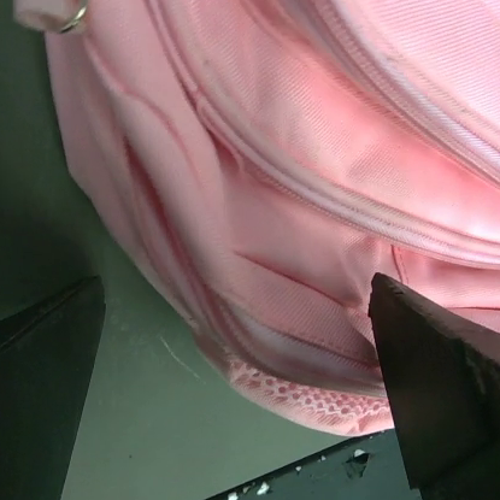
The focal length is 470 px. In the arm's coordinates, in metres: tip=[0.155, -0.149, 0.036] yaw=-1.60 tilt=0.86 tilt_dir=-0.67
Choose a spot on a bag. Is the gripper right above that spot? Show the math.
Bag: at (301, 117)
Where the gripper would land: (234, 287)
Error right in the image ≈ 0.004 m
Error up in the image ≈ 0.052 m
Image right, in the arm's axes = (cos(yaw), sin(yaw)) = (cos(-1.60), sin(-1.60)) = (-0.029, -1.000)
Image up, in the arm's axes = (-sin(yaw), cos(yaw)) = (1.000, -0.029)
Move = error right · image right + error up · image up = 0.004 · (-0.029, -1.000) + 0.052 · (1.000, -0.029) = (0.052, -0.006) m
Goal = tip + move = (0.155, -0.149) + (0.052, -0.006) = (0.207, -0.155) m
Distance to move = √(0.052² + (-0.006)²) = 0.052 m
Lined up (within 0.02 m)? 0.052 ≥ 0.02, so no
